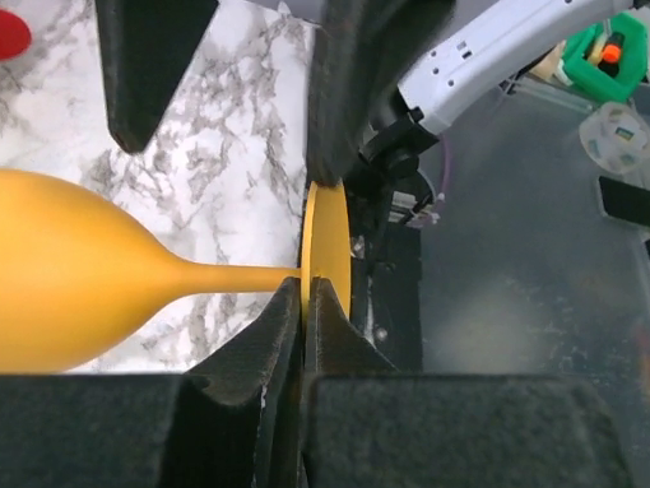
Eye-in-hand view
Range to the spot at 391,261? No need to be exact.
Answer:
0.56m
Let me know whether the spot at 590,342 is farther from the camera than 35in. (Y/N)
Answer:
N
